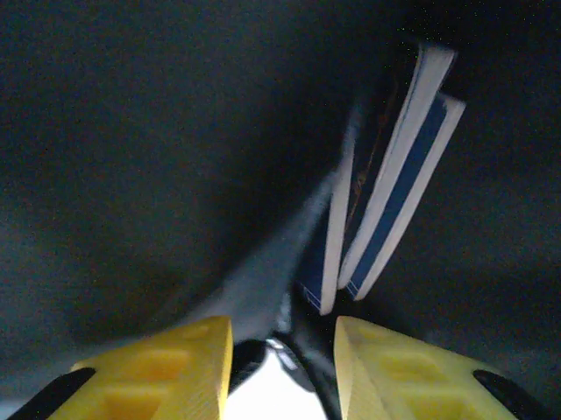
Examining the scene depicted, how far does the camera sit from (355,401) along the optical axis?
0.07 metres

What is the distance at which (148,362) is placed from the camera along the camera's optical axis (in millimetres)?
71

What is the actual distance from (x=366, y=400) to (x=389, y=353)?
1.2 centimetres

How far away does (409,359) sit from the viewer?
0.232ft

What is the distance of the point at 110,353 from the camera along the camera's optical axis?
0.07 m

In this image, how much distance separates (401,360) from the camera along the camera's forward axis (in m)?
0.07

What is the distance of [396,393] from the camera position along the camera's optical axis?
57 millimetres

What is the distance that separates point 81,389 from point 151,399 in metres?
0.01

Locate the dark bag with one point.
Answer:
(159, 131)

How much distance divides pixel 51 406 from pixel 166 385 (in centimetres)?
1.7

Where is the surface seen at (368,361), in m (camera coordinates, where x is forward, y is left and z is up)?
(0.067, -0.018, -0.030)

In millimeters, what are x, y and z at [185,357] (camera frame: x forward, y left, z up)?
(70, 19, -30)

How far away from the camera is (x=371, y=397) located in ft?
0.20

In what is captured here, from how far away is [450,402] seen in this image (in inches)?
2.30
